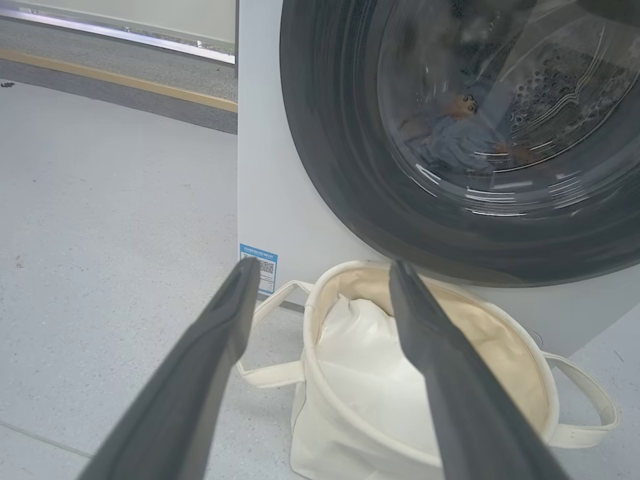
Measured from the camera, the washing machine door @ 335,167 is 38.5 centimeters away.
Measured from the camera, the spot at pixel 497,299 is 49.4 centimeters away.
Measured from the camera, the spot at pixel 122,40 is 129.8 centimeters away.
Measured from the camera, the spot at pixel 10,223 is 74.6 centimeters away.
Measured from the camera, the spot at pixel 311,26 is 30.1 centimeters away.
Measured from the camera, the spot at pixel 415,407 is 45.7 centimeters away.
